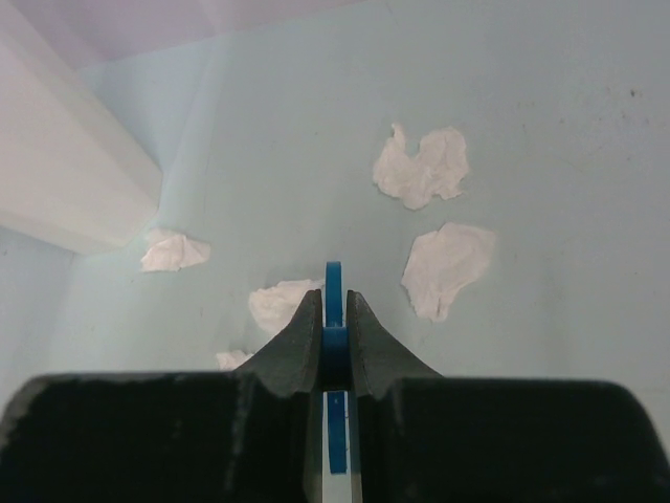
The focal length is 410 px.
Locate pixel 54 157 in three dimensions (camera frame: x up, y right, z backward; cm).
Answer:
(9.6, -28.4, -40.3)

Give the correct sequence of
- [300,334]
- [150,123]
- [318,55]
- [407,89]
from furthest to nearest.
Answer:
[150,123] → [318,55] → [407,89] → [300,334]

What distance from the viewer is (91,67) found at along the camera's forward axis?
73.1cm

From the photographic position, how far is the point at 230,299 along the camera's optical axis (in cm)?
45.0

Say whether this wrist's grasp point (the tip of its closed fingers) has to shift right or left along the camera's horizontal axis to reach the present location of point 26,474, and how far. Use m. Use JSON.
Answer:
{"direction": "left", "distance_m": 0.022}

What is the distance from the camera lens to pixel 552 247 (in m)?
0.370

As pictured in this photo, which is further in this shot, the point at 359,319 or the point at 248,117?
the point at 248,117

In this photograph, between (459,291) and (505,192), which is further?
(505,192)

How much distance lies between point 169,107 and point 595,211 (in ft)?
1.911

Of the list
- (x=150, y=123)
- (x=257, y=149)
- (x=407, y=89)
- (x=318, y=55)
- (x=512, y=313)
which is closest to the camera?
(x=512, y=313)

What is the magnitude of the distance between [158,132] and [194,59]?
0.472ft

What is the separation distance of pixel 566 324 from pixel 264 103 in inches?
17.82

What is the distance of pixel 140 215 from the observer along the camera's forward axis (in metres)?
0.520

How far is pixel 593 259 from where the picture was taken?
355 mm

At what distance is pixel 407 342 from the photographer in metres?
0.375

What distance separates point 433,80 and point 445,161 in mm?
126

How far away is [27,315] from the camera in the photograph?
53.5cm

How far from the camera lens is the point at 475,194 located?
412 mm

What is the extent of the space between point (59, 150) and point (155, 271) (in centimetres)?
16.6

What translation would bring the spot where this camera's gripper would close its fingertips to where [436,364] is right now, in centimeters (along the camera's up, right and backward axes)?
(-8.0, 8.6, -21.1)

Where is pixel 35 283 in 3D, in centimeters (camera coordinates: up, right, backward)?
(-4.0, -41.8, -55.6)

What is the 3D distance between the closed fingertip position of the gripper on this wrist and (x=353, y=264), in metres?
0.273

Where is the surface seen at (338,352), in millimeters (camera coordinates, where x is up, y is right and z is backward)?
(-27, 0, -113)

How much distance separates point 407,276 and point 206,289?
22.9 cm

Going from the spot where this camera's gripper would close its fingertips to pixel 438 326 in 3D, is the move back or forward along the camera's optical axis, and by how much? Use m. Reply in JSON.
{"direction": "forward", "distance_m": 0.223}

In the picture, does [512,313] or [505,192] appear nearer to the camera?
[512,313]

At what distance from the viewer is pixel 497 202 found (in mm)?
402
